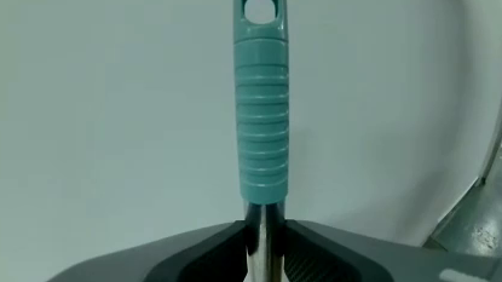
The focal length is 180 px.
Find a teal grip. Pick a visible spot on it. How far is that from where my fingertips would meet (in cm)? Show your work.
Where the fingertips would meet: pixel (275, 215), depth ≈ 11.0 cm
Teal grip: pixel (261, 70), depth ≈ 7.7 cm
Ahead = object depth - fingertip depth = 7.7 - 11.0 = -3.3 cm
Right of the fingertips ≈ -0.8 cm
Down from the fingertips ≈ -8.0 cm
Straight-line distance = √(ahead² + right² + down²) = √((-3.3)² + (-0.8)² + (-8.0)²) = 8.7 cm
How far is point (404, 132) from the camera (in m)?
0.283
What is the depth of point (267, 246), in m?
0.095
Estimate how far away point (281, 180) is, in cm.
9.1
